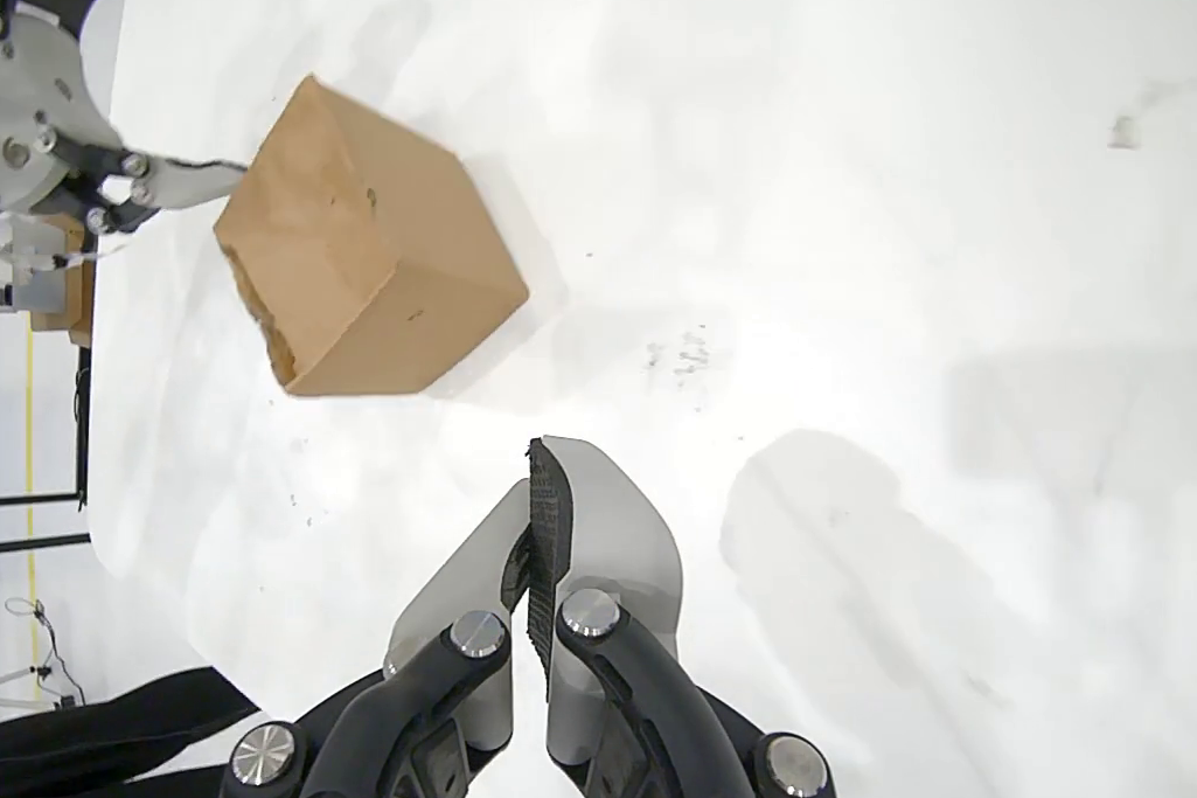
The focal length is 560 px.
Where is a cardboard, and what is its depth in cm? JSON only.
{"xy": [368, 257], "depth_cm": 19.1}
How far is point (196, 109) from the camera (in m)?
0.40
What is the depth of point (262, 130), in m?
0.35
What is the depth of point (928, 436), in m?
0.17
